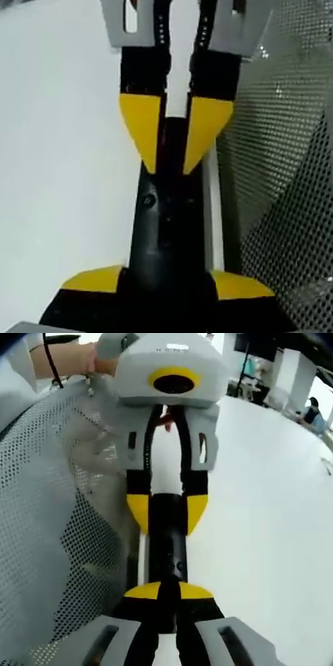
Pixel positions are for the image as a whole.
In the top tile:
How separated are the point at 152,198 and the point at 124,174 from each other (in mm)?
33

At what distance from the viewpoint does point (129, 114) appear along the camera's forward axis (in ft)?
0.426

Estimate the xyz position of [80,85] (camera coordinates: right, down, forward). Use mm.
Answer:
(-82, -75, 229)

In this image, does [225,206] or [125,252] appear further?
[225,206]

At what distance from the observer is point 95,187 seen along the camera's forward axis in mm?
164

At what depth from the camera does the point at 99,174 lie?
0.558ft

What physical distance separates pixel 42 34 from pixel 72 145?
0.239 m

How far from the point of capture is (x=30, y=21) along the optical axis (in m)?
0.348

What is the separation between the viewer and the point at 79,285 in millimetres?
89

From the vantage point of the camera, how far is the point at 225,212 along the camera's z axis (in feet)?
0.548

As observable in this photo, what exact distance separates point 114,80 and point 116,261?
167 millimetres

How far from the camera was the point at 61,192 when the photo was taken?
0.161m

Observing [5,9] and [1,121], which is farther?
[5,9]

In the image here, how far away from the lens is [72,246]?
14.0 cm

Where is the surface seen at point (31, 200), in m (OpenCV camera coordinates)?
(-0.089, 0.024, 0.156)

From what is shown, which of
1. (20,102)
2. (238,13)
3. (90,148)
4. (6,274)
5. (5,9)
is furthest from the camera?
(5,9)

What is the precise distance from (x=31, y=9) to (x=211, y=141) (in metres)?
0.488
